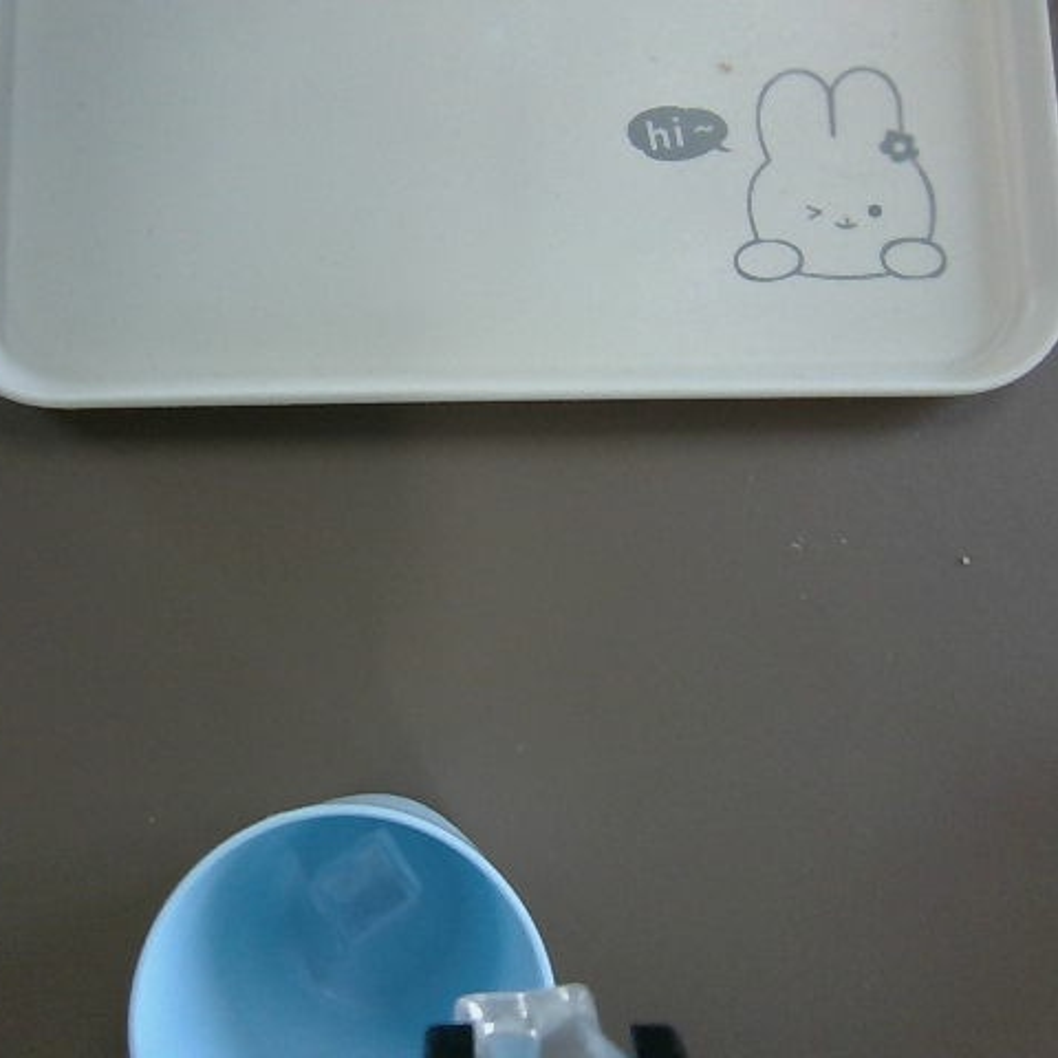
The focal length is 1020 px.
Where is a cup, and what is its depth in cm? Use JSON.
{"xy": [331, 935], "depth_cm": 26.0}
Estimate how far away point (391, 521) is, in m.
0.276
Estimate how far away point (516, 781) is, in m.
0.269
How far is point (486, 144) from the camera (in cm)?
28.8
